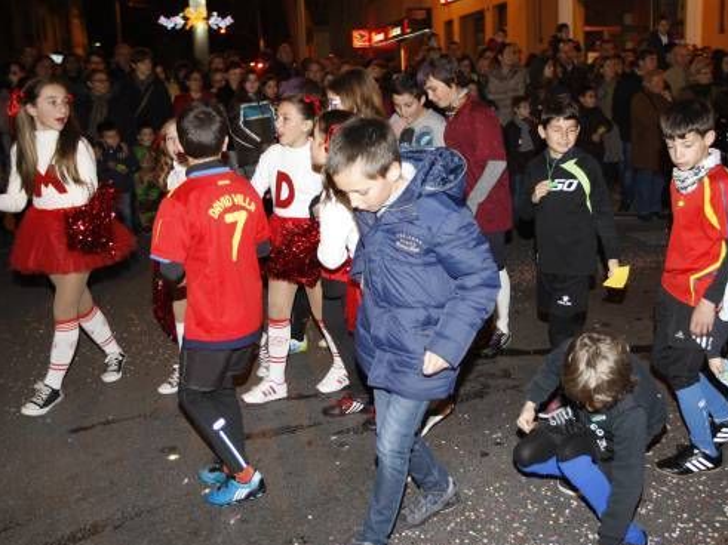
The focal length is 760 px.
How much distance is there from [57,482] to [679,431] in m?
3.47

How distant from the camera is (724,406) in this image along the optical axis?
4.05m

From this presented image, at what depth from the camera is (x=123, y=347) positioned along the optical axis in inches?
247

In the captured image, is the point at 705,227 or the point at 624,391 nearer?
the point at 624,391

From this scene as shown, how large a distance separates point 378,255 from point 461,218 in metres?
0.36

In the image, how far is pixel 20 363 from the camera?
6111 mm

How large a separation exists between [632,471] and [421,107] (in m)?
3.34

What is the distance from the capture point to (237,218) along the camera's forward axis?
146 inches

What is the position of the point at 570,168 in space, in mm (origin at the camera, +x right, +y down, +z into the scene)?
(1221, -620, 4409)

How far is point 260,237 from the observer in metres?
3.90

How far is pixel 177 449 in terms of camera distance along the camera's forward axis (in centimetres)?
458

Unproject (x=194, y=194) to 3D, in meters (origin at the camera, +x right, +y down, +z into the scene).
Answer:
(-0.77, -0.36, 3.64)

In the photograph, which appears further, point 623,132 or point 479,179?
point 623,132

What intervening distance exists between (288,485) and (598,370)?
193 cm

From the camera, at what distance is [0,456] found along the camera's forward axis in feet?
15.3

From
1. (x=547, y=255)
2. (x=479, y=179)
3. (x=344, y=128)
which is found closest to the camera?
(x=344, y=128)

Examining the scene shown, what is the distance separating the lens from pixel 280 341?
5.08 meters

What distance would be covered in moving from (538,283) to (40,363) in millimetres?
3827

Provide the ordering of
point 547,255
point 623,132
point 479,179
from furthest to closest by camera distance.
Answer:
point 623,132, point 479,179, point 547,255

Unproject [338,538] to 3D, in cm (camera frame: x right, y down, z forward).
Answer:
(-11, 122, 358)

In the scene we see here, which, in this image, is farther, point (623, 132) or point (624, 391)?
point (623, 132)

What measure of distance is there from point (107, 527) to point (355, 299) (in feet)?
5.32

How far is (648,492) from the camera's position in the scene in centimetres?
370
